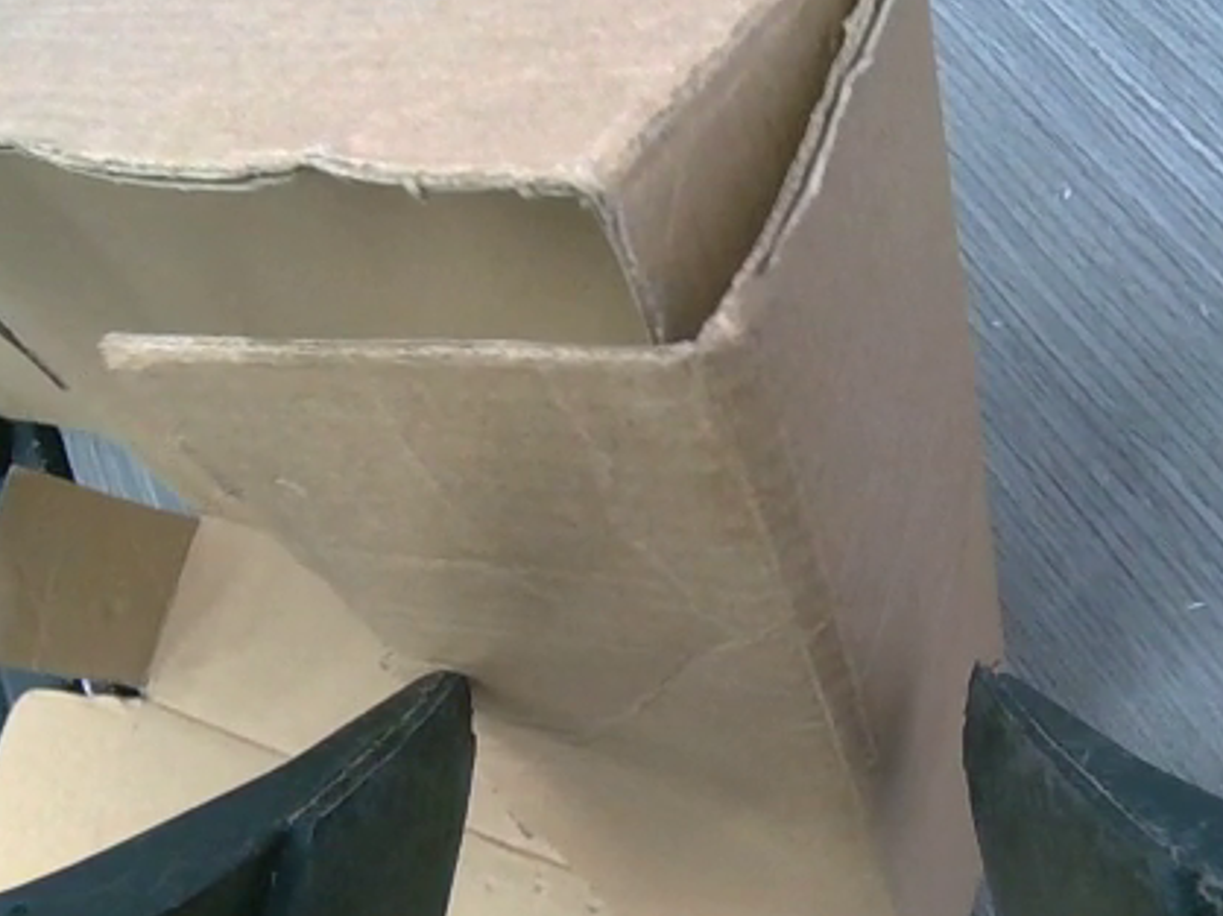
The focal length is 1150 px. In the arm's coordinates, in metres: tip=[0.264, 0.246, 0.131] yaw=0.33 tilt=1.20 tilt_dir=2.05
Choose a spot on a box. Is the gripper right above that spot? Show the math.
Box: at (495, 253)
Spot straight below the gripper: (707, 689)
Error right in the picture ≈ 0.014 m, after correcting for the viewing angle (in raw pixels, the point is left of the landing spot)
Error up in the picture ≈ 0.019 m
Picture right, in the arm's axes = (cos(yaw), sin(yaw)) = (cos(0.33), sin(0.33)) = (0.946, 0.324)
Picture up, in the arm's axes = (-sin(yaw), cos(yaw)) = (-0.324, 0.946)
Move = error right × picture right + error up × picture up = 0.014 × (0.946, 0.324) + 0.019 × (-0.324, 0.946) = (0.007, 0.023) m
Target = tip + move = (0.264, 0.246) + (0.007, 0.023) = (0.271, 0.269) m
Length of the move = √(0.007² + 0.023²) = 0.024 m
Lined up (within 0.02 m)? 0.024 ≥ 0.02, so no
